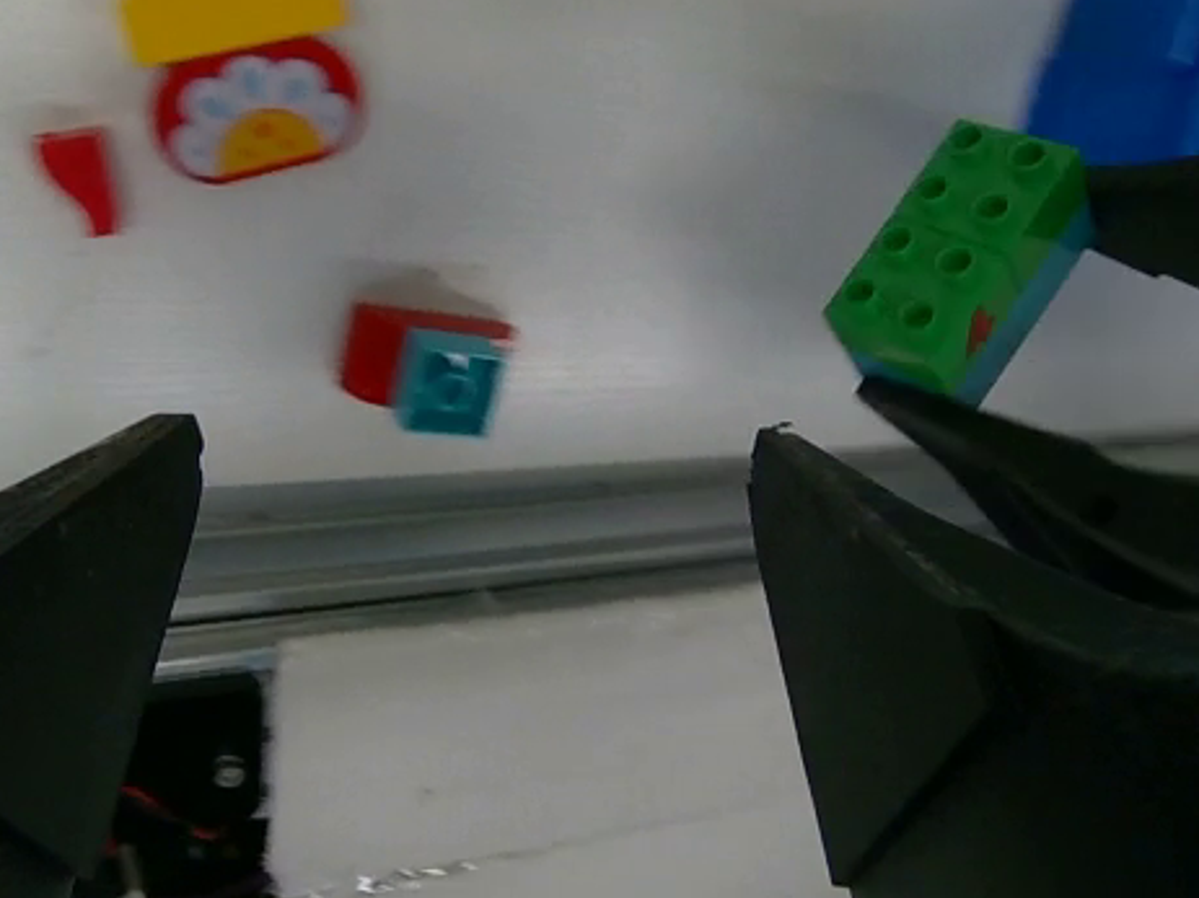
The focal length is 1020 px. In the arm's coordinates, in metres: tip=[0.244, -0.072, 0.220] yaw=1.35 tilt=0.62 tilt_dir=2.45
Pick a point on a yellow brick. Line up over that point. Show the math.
Yellow brick: pixel (247, 3)
Going straight down, the gripper lands at: (302, 178)
Gap right in the image: about -0.016 m
Gap up in the image: about 0.058 m
Image right, in the arm's axes = (cos(yaw), sin(yaw)) = (cos(1.35), sin(1.35)) = (0.219, 0.976)
Image up, in the arm's axes = (-sin(yaw), cos(yaw)) = (-0.976, 0.219)
Move = gap right * image right + gap up * image up = -0.016 * (0.219, 0.976) + 0.058 * (-0.976, 0.219) = (-0.060, -0.003) m
New position = tip + move = (0.244, -0.072) + (-0.060, -0.003) = (0.184, -0.075) m
Length of the move = sqrt((-0.060)^2 + (-0.003)^2) = 0.060 m
Lined up before moving (within 0.02 m)? 0.060 >= 0.02, so no
